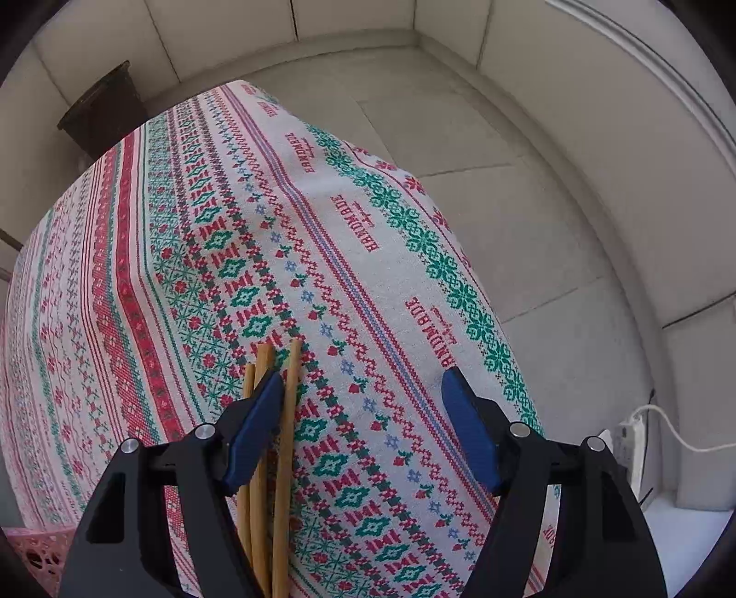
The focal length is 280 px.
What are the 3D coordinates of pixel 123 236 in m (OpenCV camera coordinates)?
(-0.164, -0.046, 0.138)

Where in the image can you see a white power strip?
(630, 442)

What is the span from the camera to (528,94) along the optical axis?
1.341ft

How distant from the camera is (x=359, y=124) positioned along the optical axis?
0.535 metres

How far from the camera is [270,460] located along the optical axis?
105 mm

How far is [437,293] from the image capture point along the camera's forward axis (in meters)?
0.129

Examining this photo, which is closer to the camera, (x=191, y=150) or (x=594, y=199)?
(x=191, y=150)

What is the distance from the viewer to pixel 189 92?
0.606 metres

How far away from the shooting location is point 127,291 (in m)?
0.124

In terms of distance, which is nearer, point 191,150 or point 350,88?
point 191,150

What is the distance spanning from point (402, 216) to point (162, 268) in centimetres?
13.6

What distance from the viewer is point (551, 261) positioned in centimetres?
42.2

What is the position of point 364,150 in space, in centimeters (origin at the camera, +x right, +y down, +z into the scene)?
(0.0, -11.0, 18.2)

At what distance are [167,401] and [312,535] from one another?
0.097 metres

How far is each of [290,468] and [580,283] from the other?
0.538m

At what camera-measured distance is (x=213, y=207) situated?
0.138 metres

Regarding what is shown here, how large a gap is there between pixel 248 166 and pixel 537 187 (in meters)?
0.568

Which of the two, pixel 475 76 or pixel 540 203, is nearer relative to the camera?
pixel 540 203
